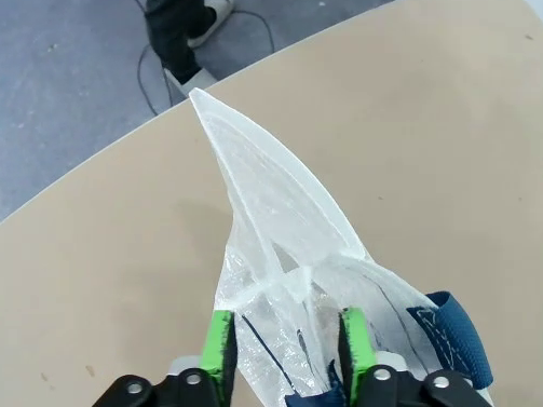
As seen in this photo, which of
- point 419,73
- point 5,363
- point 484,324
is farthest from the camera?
point 419,73

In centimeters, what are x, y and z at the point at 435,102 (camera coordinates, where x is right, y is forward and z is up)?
(20.0, 44.2, 12.6)

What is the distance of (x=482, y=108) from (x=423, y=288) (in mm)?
249

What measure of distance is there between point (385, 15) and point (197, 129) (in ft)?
0.968

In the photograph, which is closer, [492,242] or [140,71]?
[492,242]

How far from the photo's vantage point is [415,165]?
0.418 m

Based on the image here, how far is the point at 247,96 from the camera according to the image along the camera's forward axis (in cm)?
41.9

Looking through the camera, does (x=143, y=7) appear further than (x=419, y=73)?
Yes

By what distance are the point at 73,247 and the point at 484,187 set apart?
46.4 centimetres

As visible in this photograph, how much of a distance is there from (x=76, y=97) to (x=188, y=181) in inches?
49.78

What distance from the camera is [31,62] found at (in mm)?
1406

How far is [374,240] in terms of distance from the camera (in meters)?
0.393

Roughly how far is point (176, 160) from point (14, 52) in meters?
1.609

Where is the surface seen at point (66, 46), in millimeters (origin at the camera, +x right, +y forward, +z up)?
(-883, 1432, 673)

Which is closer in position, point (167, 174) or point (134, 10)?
point (167, 174)

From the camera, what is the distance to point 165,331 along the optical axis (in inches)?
13.98

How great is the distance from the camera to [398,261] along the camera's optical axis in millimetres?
390

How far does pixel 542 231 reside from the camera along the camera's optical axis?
0.412 meters

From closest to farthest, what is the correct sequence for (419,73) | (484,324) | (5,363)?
(5,363) → (484,324) → (419,73)

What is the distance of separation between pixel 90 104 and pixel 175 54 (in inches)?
17.31

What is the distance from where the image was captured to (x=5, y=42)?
142.4cm

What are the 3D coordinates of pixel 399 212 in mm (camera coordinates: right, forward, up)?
(137, 404, -9)

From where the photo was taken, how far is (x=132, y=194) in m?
0.385
